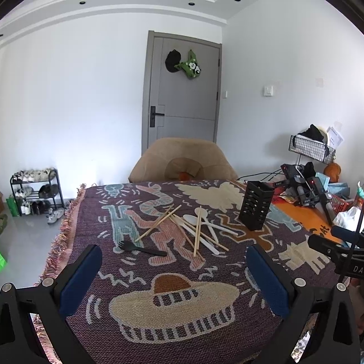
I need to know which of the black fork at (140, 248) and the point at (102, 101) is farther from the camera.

the point at (102, 101)

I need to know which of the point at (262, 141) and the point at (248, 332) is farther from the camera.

the point at (262, 141)

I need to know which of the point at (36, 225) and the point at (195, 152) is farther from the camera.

the point at (36, 225)

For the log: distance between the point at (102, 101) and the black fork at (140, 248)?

1.71m

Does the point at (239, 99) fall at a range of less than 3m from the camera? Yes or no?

yes

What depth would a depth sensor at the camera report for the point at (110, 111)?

1.60m

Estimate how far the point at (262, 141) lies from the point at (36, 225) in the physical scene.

2.34m

